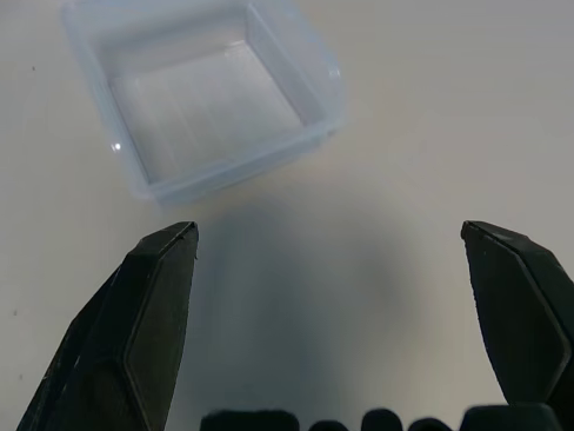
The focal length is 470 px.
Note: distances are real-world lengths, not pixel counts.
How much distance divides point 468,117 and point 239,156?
0.132 m

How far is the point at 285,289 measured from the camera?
0.659ft

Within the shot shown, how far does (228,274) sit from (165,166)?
0.067 metres

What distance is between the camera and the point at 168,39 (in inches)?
10.56

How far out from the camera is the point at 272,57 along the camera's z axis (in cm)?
27.1

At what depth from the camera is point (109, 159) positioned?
23.6cm

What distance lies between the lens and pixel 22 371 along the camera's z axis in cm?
18.0

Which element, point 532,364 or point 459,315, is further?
point 459,315

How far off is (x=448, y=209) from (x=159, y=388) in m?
0.173

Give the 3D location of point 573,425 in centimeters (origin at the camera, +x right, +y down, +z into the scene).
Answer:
(4.9, 3.6, 7.8)

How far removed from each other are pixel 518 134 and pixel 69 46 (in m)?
0.266

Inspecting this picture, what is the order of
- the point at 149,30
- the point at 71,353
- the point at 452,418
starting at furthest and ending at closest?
the point at 149,30, the point at 452,418, the point at 71,353

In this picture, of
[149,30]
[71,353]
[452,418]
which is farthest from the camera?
[149,30]

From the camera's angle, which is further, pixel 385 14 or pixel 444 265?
pixel 385 14

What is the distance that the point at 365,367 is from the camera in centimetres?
18.3

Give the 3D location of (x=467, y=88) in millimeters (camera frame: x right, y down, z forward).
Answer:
(106, -74, 270)

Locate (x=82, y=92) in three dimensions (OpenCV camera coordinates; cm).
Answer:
(-11.5, -6.9, 26.0)

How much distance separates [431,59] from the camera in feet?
0.927

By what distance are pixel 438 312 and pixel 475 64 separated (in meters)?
0.168

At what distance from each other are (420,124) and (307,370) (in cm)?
14.7

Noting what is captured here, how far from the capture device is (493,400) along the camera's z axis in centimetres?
17.7

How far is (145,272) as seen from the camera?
9.4 centimetres

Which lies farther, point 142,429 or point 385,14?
point 385,14
